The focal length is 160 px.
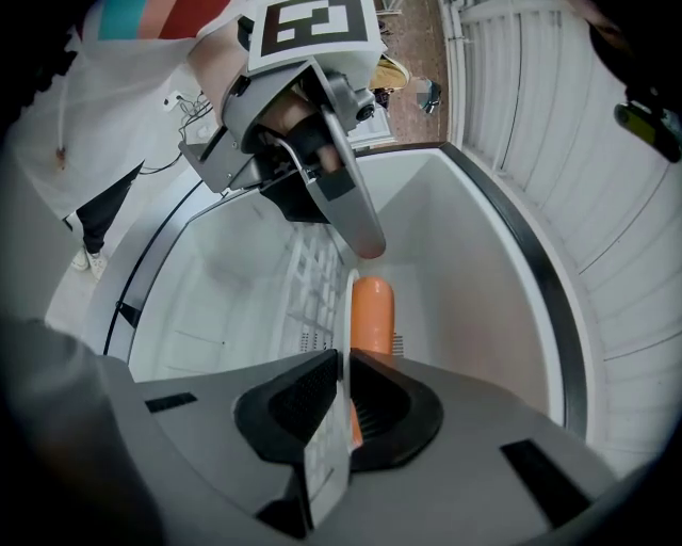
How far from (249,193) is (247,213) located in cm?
3.5

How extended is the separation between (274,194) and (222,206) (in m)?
0.136

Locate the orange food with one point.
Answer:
(373,315)

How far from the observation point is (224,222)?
22.9 centimetres

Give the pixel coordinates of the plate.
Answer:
(348, 315)

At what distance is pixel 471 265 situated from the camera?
110 millimetres

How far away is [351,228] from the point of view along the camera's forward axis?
12.0 cm

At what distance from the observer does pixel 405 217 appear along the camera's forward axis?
0.203 m

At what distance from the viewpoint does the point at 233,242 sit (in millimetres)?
266

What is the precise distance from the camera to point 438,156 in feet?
0.421

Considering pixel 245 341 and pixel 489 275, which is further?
pixel 245 341

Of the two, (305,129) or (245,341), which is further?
(245,341)

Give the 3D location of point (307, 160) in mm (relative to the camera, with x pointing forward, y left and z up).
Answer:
(92, 23, 72)

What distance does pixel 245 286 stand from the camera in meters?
0.361

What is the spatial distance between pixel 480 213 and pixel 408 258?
0.630 ft

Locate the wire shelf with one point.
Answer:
(314, 278)

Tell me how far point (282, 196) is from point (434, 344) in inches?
11.04

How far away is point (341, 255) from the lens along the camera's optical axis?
0.973ft

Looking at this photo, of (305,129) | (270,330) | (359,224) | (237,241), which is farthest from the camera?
(270,330)

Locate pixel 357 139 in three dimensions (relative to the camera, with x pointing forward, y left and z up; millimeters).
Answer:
(1381, -154, 1355)
